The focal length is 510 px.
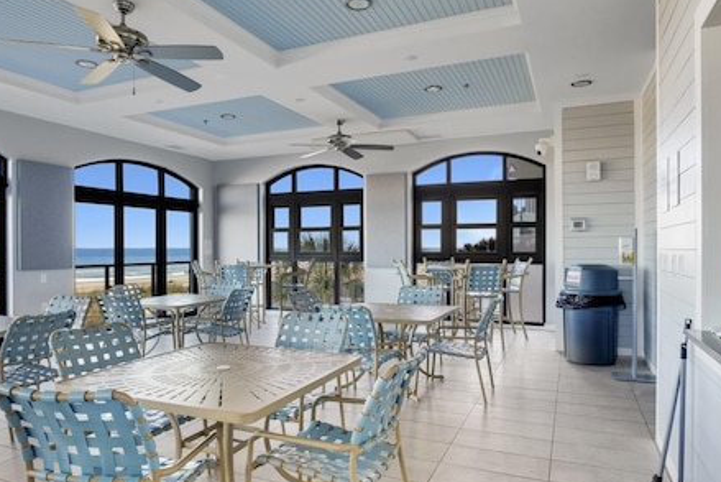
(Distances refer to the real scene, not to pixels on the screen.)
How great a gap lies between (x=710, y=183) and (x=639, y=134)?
4004 mm

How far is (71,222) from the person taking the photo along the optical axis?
746 cm

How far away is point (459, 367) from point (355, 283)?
4246 mm

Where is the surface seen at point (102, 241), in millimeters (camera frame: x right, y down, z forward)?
(-4236, 5, 8217)

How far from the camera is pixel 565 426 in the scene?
3716mm

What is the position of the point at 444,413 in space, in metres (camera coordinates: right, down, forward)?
(0.66, 1.37, 4.02)

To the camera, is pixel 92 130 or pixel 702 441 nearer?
pixel 702 441

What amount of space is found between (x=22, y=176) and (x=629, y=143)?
768 cm

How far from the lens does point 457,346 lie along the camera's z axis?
460 cm

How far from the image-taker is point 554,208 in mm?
8020

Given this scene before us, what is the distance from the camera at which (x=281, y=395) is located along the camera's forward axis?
2021mm

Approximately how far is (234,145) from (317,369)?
24.3 feet

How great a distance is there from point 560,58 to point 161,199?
7310 mm

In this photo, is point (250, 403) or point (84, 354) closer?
point (250, 403)

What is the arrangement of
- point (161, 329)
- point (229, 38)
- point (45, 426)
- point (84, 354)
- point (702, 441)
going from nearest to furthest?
point (45, 426)
point (702, 441)
point (84, 354)
point (229, 38)
point (161, 329)

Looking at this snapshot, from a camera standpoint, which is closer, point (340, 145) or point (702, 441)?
point (702, 441)

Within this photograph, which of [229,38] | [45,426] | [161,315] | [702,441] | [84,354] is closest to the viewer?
[45,426]

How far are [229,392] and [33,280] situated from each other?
20.4 ft

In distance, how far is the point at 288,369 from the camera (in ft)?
8.09

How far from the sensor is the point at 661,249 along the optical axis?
337 centimetres

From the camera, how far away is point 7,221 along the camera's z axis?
6724 mm

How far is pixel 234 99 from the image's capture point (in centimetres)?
648

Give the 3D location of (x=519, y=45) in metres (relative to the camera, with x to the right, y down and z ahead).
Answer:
(1.39, -1.71, 4.52)
